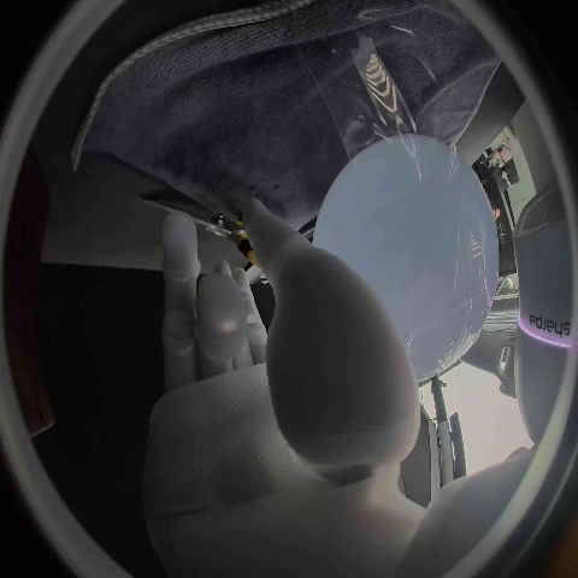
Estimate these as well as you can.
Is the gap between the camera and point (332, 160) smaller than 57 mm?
No
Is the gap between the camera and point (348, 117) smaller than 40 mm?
No
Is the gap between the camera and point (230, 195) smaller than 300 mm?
Yes
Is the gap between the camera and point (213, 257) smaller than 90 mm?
No
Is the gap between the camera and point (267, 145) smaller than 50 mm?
No
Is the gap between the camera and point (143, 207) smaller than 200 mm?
Yes
